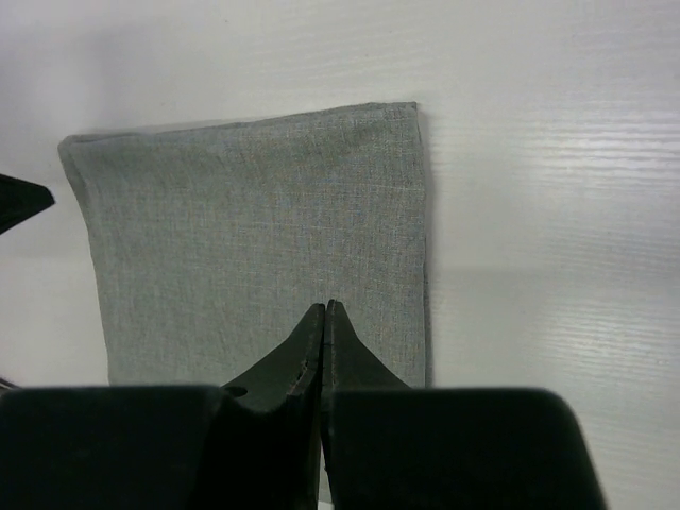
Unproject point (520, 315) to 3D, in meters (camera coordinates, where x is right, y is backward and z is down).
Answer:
(0.092, -0.217, 0.030)

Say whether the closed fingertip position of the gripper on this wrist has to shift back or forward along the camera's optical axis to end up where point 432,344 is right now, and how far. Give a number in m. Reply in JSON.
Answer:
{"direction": "forward", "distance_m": 0.087}

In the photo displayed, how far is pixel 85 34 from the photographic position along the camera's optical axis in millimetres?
280

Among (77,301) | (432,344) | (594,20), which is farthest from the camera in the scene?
(77,301)

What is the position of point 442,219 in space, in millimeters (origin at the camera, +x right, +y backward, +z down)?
(53, -222, -20)

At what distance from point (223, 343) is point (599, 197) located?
0.772 ft

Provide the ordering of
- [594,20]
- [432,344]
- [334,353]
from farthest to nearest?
[432,344] → [594,20] → [334,353]

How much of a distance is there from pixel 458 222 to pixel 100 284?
0.879ft

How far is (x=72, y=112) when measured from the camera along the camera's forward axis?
29.6 centimetres

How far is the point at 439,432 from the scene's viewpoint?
1.25 inches

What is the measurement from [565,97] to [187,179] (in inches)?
8.69

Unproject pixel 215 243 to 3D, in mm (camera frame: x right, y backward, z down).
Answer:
(-82, -271, -9)

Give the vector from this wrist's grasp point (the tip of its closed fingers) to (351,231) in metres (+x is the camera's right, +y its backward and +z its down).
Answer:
(0.010, -0.088, -0.034)

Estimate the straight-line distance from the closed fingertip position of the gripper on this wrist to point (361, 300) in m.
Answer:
0.096

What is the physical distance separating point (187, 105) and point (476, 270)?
0.660ft

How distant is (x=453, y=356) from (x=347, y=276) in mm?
74

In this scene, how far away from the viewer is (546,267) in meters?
0.209

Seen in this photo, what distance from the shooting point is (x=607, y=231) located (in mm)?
197

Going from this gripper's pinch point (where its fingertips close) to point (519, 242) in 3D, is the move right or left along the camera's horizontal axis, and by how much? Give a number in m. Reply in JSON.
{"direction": "right", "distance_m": 0.094}

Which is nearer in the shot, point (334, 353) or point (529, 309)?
point (334, 353)

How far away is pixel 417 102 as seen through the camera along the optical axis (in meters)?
0.216

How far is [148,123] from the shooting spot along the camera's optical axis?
27.6 centimetres

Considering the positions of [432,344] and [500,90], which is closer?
[500,90]

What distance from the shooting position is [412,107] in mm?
217

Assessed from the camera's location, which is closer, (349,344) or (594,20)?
(349,344)

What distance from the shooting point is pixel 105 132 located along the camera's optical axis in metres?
0.290

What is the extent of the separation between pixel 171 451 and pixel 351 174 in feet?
0.689
